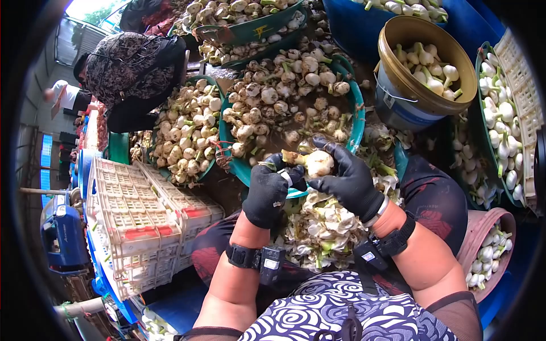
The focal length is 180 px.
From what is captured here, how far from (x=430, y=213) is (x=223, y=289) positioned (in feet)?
1.23

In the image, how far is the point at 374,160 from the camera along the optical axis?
2.032 feet

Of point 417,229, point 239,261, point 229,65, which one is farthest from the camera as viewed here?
point 229,65

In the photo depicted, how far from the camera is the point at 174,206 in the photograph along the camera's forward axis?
577mm

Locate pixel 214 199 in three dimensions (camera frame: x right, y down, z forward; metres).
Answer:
(-0.380, 0.164, 0.918)

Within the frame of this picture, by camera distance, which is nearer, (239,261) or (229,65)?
(239,261)

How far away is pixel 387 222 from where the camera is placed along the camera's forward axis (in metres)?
0.21

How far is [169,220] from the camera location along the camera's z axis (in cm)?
53.3

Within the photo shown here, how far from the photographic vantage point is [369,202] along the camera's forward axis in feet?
0.72

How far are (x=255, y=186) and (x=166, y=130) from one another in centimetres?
69.4

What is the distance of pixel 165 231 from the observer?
0.47 meters

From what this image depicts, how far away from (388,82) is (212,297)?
670mm

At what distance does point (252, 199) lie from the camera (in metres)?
0.27

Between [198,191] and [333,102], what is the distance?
75.6cm

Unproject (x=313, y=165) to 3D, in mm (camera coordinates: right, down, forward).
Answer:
(49, -6, 275)

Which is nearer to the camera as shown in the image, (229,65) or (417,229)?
(417,229)

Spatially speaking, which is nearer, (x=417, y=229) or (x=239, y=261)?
(x=417, y=229)

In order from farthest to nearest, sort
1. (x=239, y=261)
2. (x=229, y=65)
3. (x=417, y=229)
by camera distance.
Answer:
(x=229, y=65) → (x=239, y=261) → (x=417, y=229)

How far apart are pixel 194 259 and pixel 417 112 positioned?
0.69 m

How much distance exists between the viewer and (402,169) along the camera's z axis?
0.53m

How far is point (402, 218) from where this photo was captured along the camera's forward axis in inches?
8.11

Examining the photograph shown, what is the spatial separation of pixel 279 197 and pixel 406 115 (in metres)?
0.50

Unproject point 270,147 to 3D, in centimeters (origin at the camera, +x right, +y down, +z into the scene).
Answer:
(-4.5, -8.3, 66.0)
